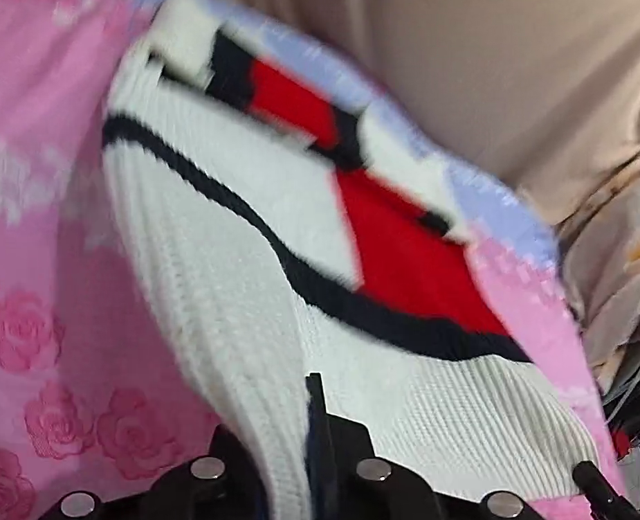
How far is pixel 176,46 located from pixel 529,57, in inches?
26.0 inches
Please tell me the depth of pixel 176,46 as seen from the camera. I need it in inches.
12.7 inches
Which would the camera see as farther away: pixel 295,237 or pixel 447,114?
pixel 447,114
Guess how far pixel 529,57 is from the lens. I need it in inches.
26.3 inches
